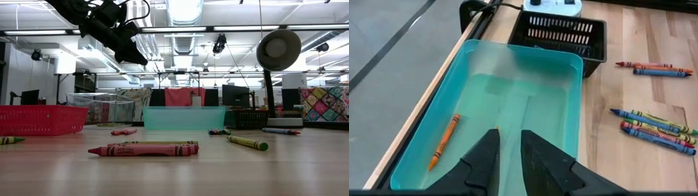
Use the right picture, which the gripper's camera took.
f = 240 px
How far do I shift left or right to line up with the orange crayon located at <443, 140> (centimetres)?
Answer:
Left 7.4 centimetres.
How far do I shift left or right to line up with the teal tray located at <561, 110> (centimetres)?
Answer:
Right 10.1 centimetres.
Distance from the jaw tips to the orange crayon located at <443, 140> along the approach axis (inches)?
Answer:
7.9 inches.
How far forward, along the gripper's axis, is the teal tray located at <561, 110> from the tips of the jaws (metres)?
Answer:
0.248 metres.
